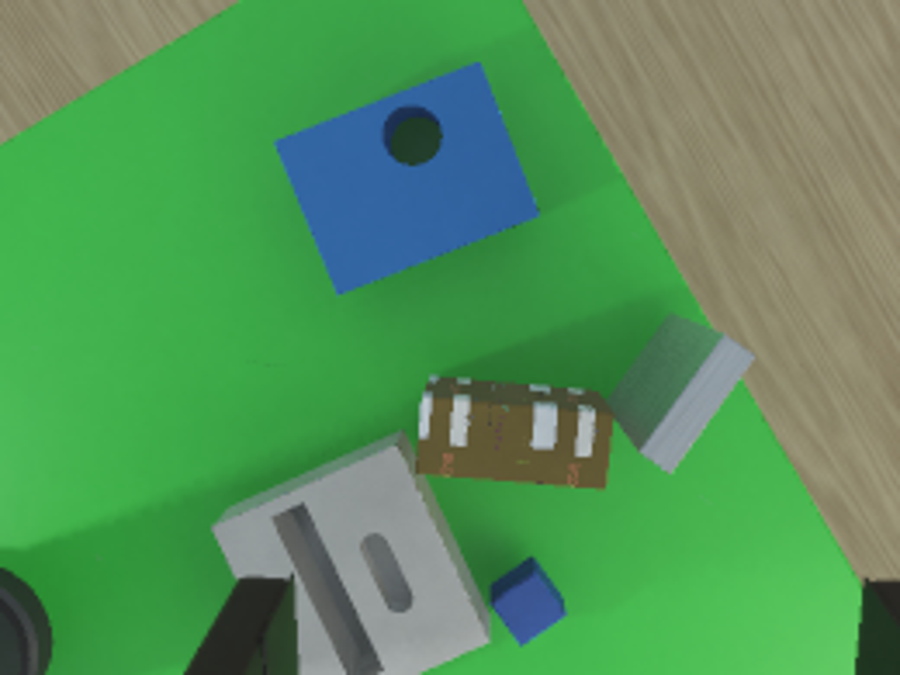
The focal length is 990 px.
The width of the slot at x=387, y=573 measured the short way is 1.5 cm.
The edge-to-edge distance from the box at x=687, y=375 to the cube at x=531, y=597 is 9.1 cm.
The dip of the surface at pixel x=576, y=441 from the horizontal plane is 0 degrees.
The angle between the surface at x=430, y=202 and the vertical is 90 degrees.
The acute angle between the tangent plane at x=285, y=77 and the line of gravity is 90 degrees.
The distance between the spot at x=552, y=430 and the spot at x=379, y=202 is 13.8 cm.
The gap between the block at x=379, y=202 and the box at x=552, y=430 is 5.8 cm.
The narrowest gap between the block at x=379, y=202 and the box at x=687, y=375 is 8.9 cm.
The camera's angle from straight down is 6 degrees.
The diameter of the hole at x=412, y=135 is 2.9 cm.
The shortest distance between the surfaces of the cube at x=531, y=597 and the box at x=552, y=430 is 5.7 cm.
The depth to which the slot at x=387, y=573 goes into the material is 1.5 cm.
